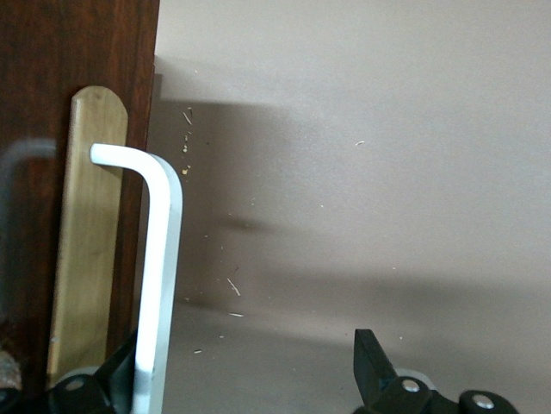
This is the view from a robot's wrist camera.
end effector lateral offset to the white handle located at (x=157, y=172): Left 1.2 in.
